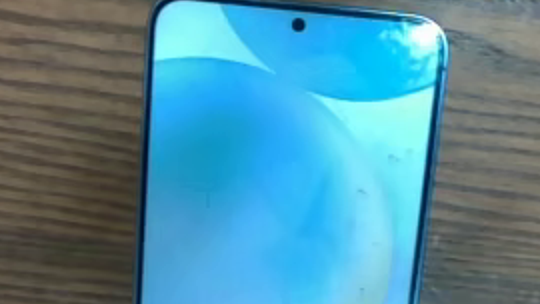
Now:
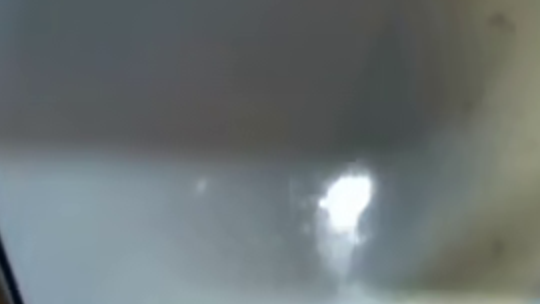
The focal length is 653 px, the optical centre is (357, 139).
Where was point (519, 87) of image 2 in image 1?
[371, 220]
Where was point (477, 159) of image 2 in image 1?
[354, 250]
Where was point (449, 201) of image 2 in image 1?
[341, 268]
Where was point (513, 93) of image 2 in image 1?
[368, 222]
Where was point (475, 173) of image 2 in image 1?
[353, 256]
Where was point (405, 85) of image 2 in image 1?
[326, 214]
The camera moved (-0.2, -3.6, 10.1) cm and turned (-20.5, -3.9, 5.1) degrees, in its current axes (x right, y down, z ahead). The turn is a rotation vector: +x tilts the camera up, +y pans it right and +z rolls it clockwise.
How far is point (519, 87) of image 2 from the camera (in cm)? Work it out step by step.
In image 1: (371, 220)
Lens distortion: small
Corrected for the turn = (371, 220) rotated by (20.5, 3.9, -5.1) degrees = (413, -21)
Parallax in y = -21 - 87 = -108 px
Pixels from centre = -21 - 139 = -160 px
Depth = (focal length × move down - pixels from centre × move ahead) / parallax = (653 × (-3.6) - (-160) × 10.1) / (-108) = (-2350.8 - (-1616)) / (-108) = -734.8 / (-108) = 6.8 cm
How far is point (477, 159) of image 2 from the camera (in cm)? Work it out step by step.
In image 1: (354, 250)
Lens distortion: small
Corrected for the turn = (354, 250) rotated by (20.5, 3.9, -5.1) degrees = (398, 12)
Parallax in y = 12 - 159 = -147 px
Pixels from centre = 12 - 139 = -127 px
Depth = (focal length × move down - pixels from centre × move ahead) / parallax = (653 × (-3.6) - (-127) × 10.1) / (-147) = (-2350.8 - (-1282.7)) / (-147) = -1068.1 / (-147) = 7.3 cm
